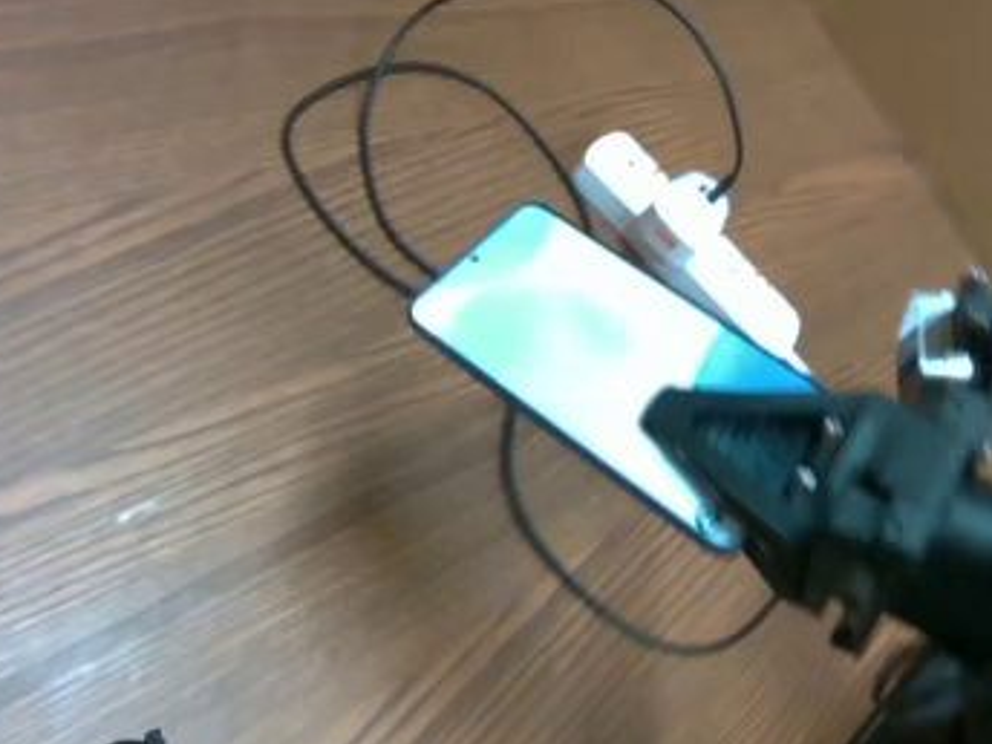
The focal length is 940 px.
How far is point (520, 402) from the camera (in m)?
0.345
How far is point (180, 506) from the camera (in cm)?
43.5
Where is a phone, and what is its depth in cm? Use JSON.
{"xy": [540, 312], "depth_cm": 35.6}
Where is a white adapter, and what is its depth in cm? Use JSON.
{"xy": [661, 211], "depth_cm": 64.0}
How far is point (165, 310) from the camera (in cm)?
46.6
